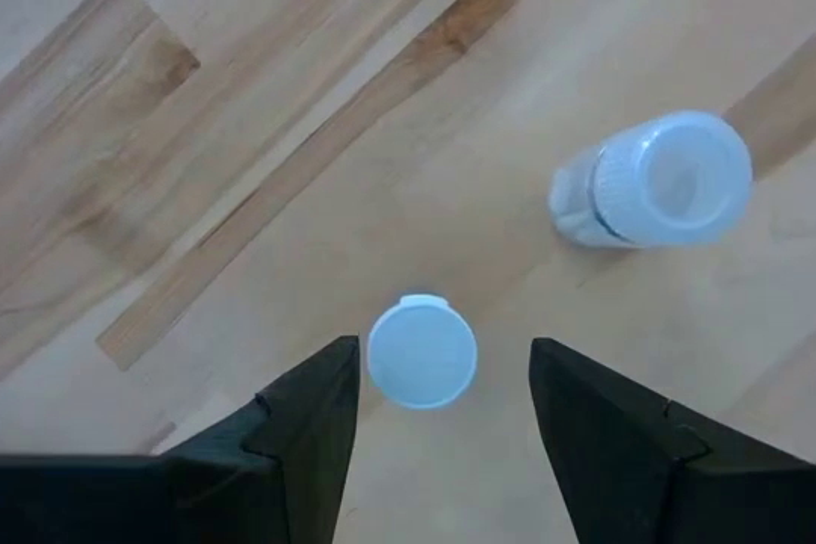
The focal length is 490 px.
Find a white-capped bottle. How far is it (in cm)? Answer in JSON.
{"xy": [653, 189], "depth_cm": 11.7}
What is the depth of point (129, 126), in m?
0.178
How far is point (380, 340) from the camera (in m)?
0.124
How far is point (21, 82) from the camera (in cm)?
17.6
